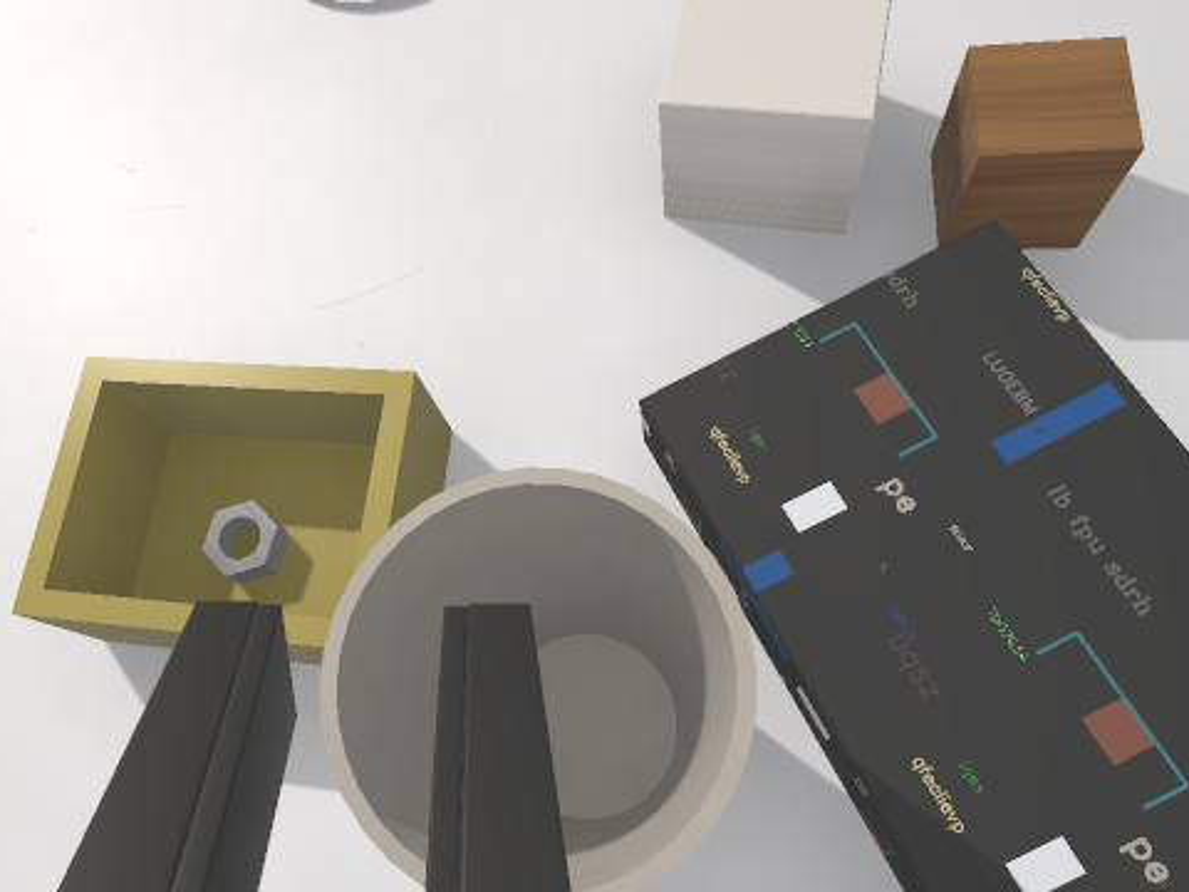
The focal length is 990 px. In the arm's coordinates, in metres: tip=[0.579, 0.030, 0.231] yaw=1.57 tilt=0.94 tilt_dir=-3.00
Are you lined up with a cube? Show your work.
Cube: pixel (771, 110)
Spot straight below the gripper: (583, 762)
Offset right in the picture ≈ 0.054 m
Offset up in the picture ≈ 0.151 m
Picture right, in the arm's axes = (cos(yaw), sin(yaw)) = (cos(1.57), sin(1.57)) = (0.001, 1.000)
Picture up, in the arm's axes = (-sin(yaw), cos(yaw)) = (-1.000, 0.001)
Move = offset right × picture right + offset up × picture up = 0.054 × (0.001, 1.000) + 0.151 × (-1.000, 0.001) = (-0.151, 0.054) m
Target = tip + move = (0.579, 0.030) + (-0.151, 0.054) = (0.428, 0.084) m
Distance to move = √((-0.151)² + 0.054²) = 0.160 m
Lined up (within 0.02 m)? 0.160 ≥ 0.02, so no
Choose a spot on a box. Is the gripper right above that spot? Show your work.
Box: pixel (997, 588)
Spot straight below the gripper: (583, 762)
Offset right in the picture ≈ 0.093 m
Offset up in the picture ≈ 0.035 m
Picture right, in the arm's axes = (cos(yaw), sin(yaw)) = (cos(1.57), sin(1.57)) = (0.001, 1.000)
Picture up, in the arm's axes = (-sin(yaw), cos(yaw)) = (-1.000, 0.001)
Move = offset right × picture right + offset up × picture up = 0.093 × (0.001, 1.000) + 0.035 × (-1.000, 0.001) = (-0.035, 0.093) m
Target = tip + move = (0.579, 0.030) + (-0.035, 0.093) = (0.544, 0.123) m
Distance to move = √((-0.035)² + 0.093²) = 0.099 m
Lined up (within 0.02 m)? 0.099 ≥ 0.02, so no
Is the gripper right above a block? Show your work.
Block: pixel (1036, 139)
Spot straight below the gripper: (583, 762)
Offset right in the picture ≈ 0.115 m
Offset up in the picture ≈ 0.140 m
Picture right, in the arm's axes = (cos(yaw), sin(yaw)) = (cos(1.57), sin(1.57)) = (0.001, 1.000)
Picture up, in the arm's axes = (-sin(yaw), cos(yaw)) = (-1.000, 0.001)
Move = offset right × picture right + offset up × picture up = 0.115 × (0.001, 1.000) + 0.140 × (-1.000, 0.001) = (-0.140, 0.115) m
Target = tip + move = (0.579, 0.030) + (-0.140, 0.115) = (0.439, 0.145) m
Distance to move = √((-0.140)² + 0.115²) = 0.181 m
Lined up (within 0.02 m)? 0.181 ≥ 0.02, so no
